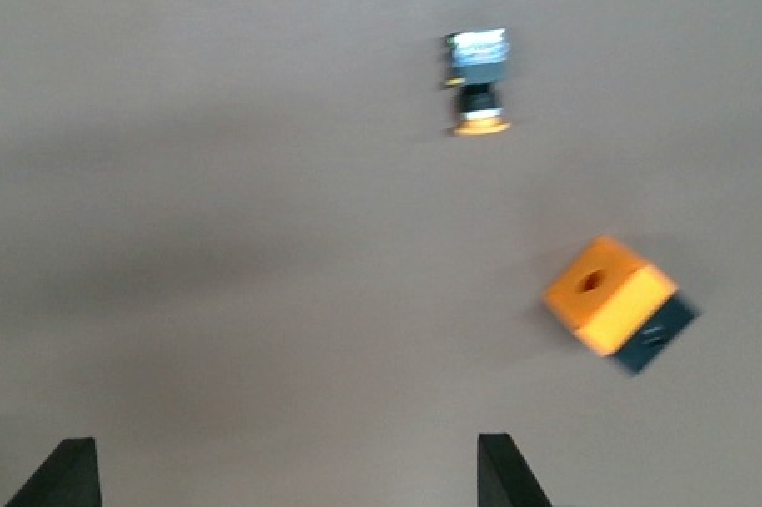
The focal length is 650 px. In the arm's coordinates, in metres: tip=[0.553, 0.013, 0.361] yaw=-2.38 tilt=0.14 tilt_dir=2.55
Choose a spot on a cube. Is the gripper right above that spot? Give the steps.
Cube: pixel (611, 301)
Where the gripper would land: (298, 173)
Error right in the image: about 0.231 m
Error up in the image: about -0.086 m
Image right, in the arm's axes = (cos(yaw), sin(yaw)) = (cos(-2.38), sin(-2.38)) = (-0.724, -0.690)
Image up, in the arm's axes = (-sin(yaw), cos(yaw)) = (0.690, -0.724)
Move = error right * image right + error up * image up = 0.231 * (-0.724, -0.690) + (-0.086) * (0.690, -0.724) = (-0.227, -0.097) m
New position = tip + move = (0.553, 0.013) + (-0.227, -0.097) = (0.326, -0.084) m
Distance to move = sqrt((-0.227)^2 + (-0.097)^2) = 0.247 m
Lined up (within 0.02 m)? 0.247 >= 0.02, so no
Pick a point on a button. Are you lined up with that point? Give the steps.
Button: pixel (479, 82)
Where the gripper would land: (298, 173)
Error right in the image: about 0.134 m
Error up in the image: about 0.073 m
Image right, in the arm's axes = (cos(yaw), sin(yaw)) = (cos(-2.38), sin(-2.38)) = (-0.724, -0.690)
Image up, in the arm's axes = (-sin(yaw), cos(yaw)) = (0.690, -0.724)
Move = error right * image right + error up * image up = 0.134 * (-0.724, -0.690) + 0.073 * (0.690, -0.724) = (-0.047, -0.145) m
New position = tip + move = (0.553, 0.013) + (-0.047, -0.145) = (0.506, -0.132) m
Distance to move = sqrt((-0.047)^2 + (-0.145)^2) = 0.152 m
Lined up (within 0.02 m)? 0.152 >= 0.02, so no
